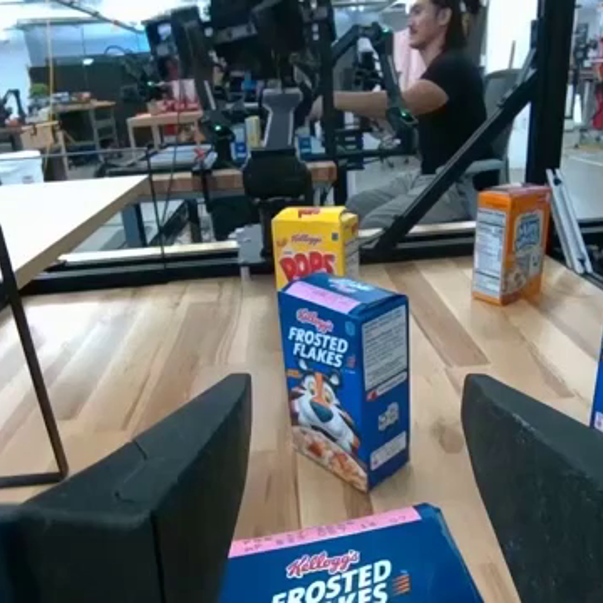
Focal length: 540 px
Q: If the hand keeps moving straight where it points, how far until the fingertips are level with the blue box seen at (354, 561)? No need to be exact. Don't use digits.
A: Ten millimetres.
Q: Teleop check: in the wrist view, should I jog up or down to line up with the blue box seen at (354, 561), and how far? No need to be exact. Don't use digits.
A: Down: fifty-three millimetres.
